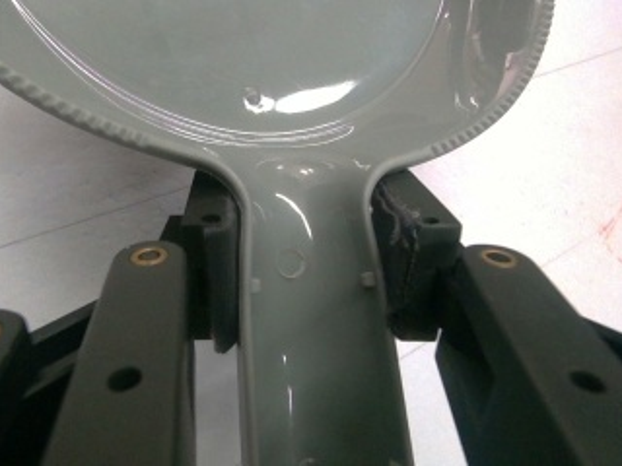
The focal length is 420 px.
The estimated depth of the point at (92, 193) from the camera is 140 millimetres.
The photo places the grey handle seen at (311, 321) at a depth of 83 millimetres.
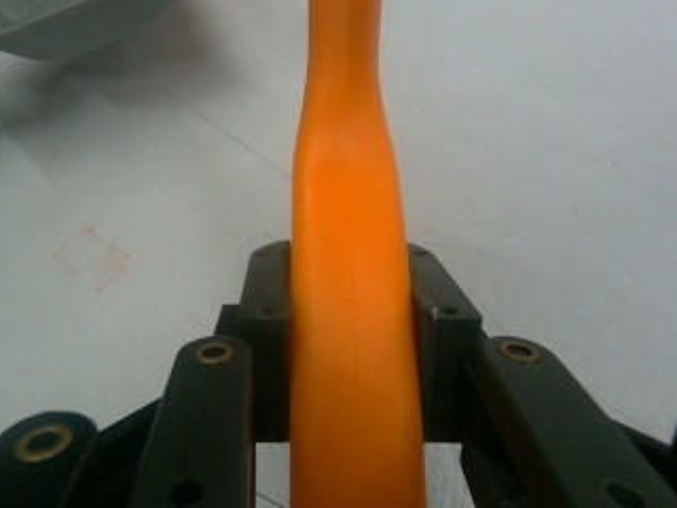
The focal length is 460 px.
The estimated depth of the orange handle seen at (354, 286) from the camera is 84 millimetres.
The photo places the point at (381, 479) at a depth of 72 millimetres.
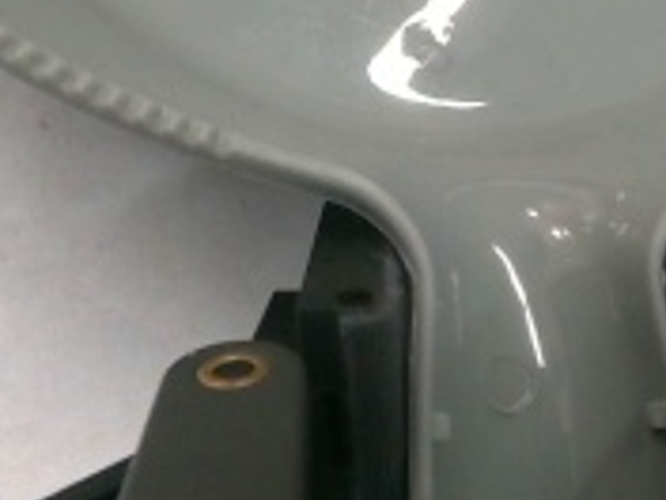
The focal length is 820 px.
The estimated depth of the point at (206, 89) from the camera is 101 millimetres.
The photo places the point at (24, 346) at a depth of 118 millimetres.
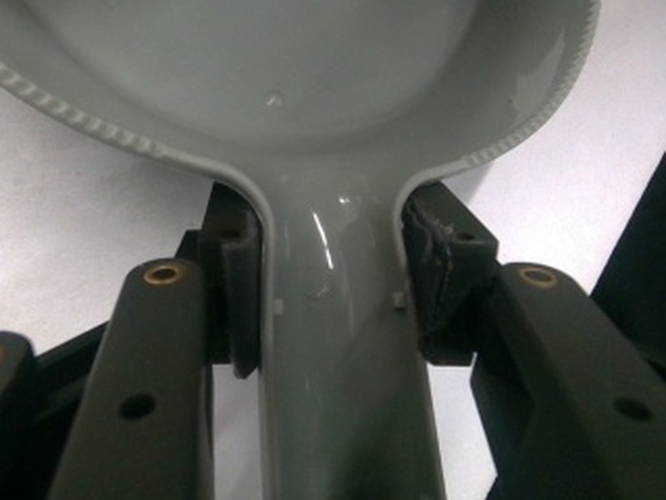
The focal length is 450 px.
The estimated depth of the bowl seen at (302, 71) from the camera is 115 millimetres.
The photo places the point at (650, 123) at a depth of 178 millimetres.
